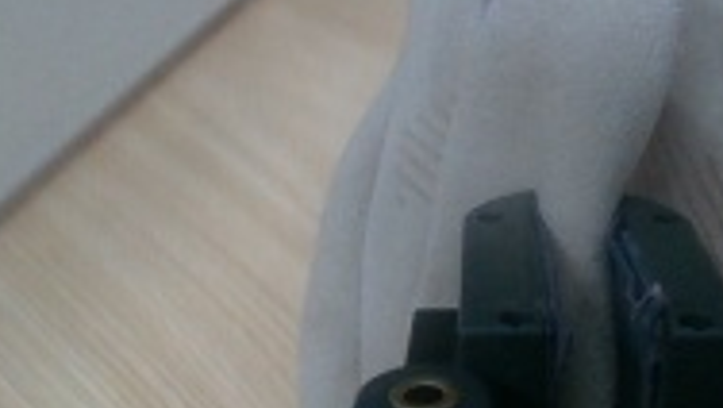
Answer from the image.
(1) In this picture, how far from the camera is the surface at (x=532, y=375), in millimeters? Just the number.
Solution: 76
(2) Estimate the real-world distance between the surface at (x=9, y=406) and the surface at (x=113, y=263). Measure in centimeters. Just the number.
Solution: 4.1
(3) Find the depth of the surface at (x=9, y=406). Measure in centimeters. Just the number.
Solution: 20.9
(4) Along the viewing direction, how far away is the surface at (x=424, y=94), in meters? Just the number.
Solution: 0.136
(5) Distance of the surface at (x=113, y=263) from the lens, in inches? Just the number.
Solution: 8.9
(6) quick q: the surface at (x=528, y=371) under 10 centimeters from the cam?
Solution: yes
